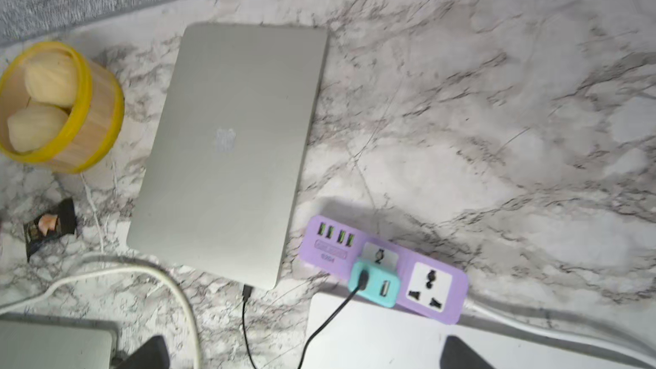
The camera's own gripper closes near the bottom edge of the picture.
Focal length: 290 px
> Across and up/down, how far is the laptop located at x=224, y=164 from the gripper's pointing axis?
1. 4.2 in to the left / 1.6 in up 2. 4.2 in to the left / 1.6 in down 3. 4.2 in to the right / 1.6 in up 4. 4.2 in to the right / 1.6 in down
2. 4.2 in to the left / 1.6 in down
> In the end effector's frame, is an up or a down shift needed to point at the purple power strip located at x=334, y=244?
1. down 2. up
1. down
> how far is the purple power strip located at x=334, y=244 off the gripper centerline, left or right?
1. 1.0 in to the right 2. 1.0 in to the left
1. 1.0 in to the right
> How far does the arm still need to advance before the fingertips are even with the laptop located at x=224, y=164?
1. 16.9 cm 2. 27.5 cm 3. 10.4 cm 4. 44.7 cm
2. 27.5 cm
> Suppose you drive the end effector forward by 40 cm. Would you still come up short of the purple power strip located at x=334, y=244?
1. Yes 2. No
2. No
